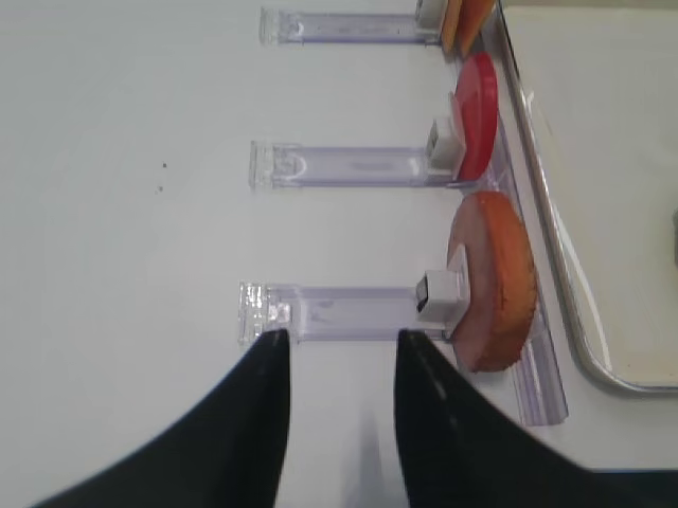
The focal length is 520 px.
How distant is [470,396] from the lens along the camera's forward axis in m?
0.09

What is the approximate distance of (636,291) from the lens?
33.4 cm

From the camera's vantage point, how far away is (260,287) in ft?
1.07

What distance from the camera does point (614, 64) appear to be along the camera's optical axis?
0.44 meters

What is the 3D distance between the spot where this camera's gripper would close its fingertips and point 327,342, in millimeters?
195

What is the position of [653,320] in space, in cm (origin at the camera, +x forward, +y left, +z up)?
(32.5, -19.4, -5.6)

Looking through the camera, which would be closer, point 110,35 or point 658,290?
point 658,290

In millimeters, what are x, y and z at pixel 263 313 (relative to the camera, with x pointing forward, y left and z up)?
(319, 47, -51)

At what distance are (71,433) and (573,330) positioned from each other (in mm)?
294

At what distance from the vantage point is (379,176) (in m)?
0.38

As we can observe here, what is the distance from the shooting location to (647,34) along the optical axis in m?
0.46

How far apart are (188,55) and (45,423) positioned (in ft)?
0.95

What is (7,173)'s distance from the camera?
36.6cm

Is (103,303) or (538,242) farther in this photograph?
(538,242)

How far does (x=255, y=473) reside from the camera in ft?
0.26

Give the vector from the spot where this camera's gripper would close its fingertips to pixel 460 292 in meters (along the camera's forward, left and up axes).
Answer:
(0.156, -0.063, -0.005)

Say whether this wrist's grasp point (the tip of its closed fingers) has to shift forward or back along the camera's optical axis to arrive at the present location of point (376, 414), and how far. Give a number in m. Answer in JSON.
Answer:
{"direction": "forward", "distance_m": 0.171}

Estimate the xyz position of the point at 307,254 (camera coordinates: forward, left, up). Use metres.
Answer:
(0.341, 0.021, -0.016)

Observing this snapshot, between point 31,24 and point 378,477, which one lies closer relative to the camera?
point 378,477

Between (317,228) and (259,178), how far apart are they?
5.8 centimetres

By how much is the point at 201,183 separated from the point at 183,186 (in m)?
0.01

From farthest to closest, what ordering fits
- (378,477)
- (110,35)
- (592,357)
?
(110,35)
(592,357)
(378,477)

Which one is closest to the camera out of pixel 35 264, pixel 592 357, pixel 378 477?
pixel 378 477

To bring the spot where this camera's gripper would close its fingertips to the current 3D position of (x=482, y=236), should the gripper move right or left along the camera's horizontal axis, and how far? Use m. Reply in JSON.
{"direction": "right", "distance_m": 0.068}

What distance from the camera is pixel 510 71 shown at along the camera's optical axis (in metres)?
0.42

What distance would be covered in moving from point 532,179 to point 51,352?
0.33 m

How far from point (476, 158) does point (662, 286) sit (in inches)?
5.81
